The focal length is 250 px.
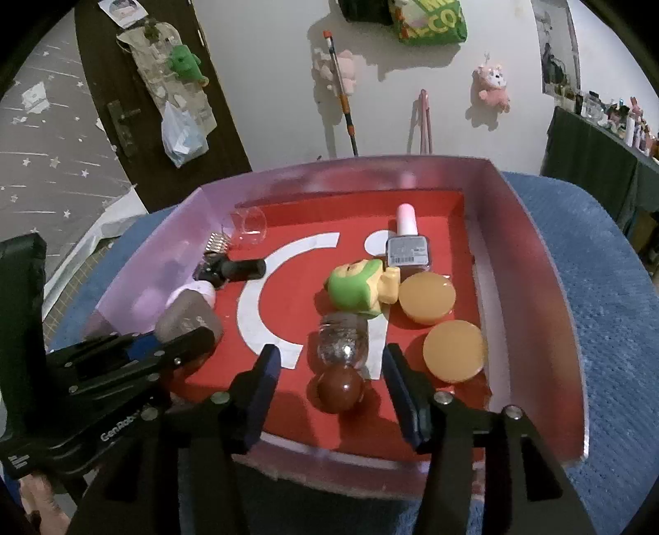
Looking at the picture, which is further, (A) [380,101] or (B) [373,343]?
(A) [380,101]

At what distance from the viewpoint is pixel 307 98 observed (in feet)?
3.479

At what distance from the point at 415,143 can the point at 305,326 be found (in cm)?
132.7

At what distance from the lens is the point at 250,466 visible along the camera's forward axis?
8.9 centimetres

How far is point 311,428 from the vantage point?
0.131 meters

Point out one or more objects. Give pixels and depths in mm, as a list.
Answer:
- green-headed figurine (356, 290): 152 mm
- brown round cap (340, 389): 124 mm
- pink-capped polish bottle (408, 243): 182 mm

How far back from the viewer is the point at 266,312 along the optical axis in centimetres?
19.9

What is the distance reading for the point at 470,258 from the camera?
0.597 ft

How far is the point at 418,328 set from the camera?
0.158m

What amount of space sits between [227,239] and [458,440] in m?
0.269

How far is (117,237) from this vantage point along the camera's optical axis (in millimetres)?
606

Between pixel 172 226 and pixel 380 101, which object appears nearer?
pixel 172 226

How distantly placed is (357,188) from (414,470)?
229 millimetres

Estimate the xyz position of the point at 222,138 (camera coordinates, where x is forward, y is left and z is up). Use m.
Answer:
(1.136, 0.602, 0.820)

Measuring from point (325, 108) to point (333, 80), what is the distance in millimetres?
208

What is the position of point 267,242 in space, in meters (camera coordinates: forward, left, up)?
(0.261, 0.067, 0.046)

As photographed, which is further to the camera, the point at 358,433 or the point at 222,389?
the point at 222,389

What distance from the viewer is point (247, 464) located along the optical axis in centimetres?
9.0
